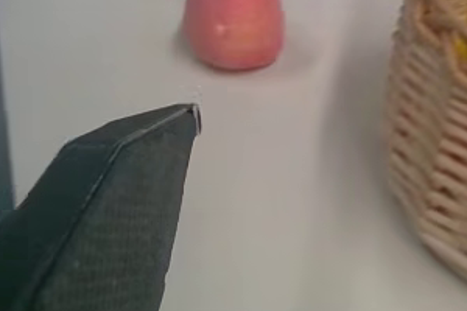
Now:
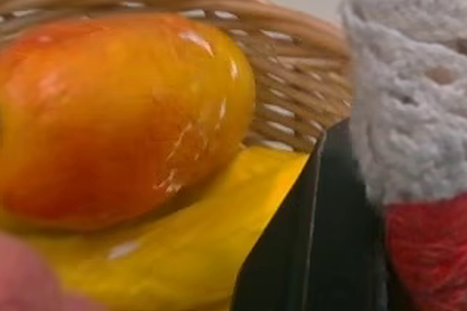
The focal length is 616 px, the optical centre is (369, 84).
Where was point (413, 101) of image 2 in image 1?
out of view
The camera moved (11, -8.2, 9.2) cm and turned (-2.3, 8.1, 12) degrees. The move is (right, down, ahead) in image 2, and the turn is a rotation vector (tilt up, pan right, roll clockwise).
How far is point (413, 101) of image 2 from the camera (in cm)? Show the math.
Match in image 1: out of view, so can't triangulate
Estimated depth ≈ 5.9 cm
